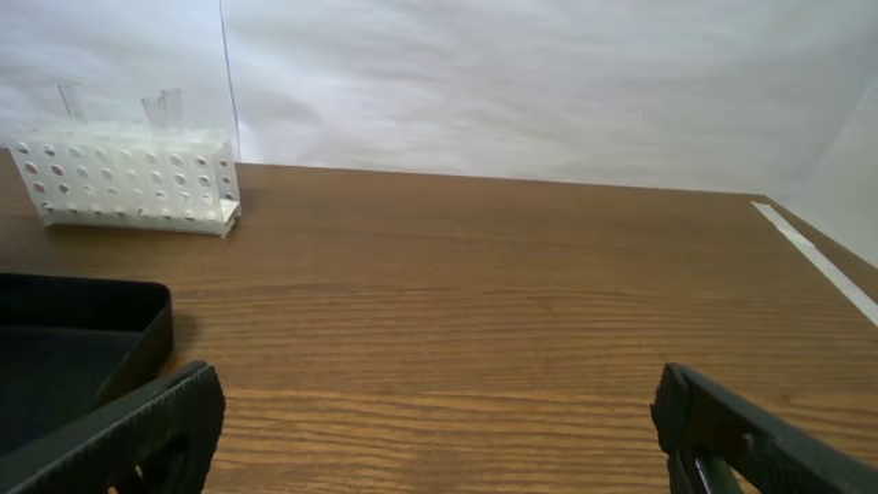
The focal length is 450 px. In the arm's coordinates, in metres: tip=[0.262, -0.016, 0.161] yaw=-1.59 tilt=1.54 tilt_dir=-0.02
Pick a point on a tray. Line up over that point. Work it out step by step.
Tray: at (76, 336)
Going straight down, the gripper lands: below the image
Gap right in the image ≈ -0.256 m
Gap up in the image ≈ 0.176 m
Image right, in the arm's axes = (cos(yaw), sin(yaw)) = (cos(-1.59), sin(-1.59)) = (-0.019, -1.000)
Image up, in the arm's axes = (-sin(yaw), cos(yaw)) = (1.000, -0.019)
Move = gap right × image right + gap up × image up = -0.256 × (-0.019, -1.000) + 0.176 × (1.000, -0.019) = (0.181, 0.253) m
Goal = tip + move = (0.262, -0.016) + (0.181, 0.253) = (0.443, 0.237) m
Length of the move = √(0.181² + 0.253²) = 0.311 m
Lined up already (within 0.02 m)? 0.311 ≥ 0.02, so no
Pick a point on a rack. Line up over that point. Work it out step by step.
Rack: at (131, 179)
Going straight down, the gripper lands: below the image
Gap right in the image ≈ -0.286 m
Gap up in the image ≈ 0.319 m
Image right, in the arm's axes = (cos(yaw), sin(yaw)) = (cos(-1.59), sin(-1.59)) = (-0.019, -1.000)
Image up, in the arm's axes = (-sin(yaw), cos(yaw)) = (1.000, -0.019)
Move = gap right × image right + gap up × image up = -0.286 × (-0.019, -1.000) + 0.319 × (1.000, -0.019) = (0.324, 0.280) m
Goal = tip + move = (0.262, -0.016) + (0.324, 0.280) = (0.586, 0.264) m
Length of the move = √(0.324² + 0.280²) = 0.428 m
Lined up already (within 0.02 m)? 0.428 ≥ 0.02, so no
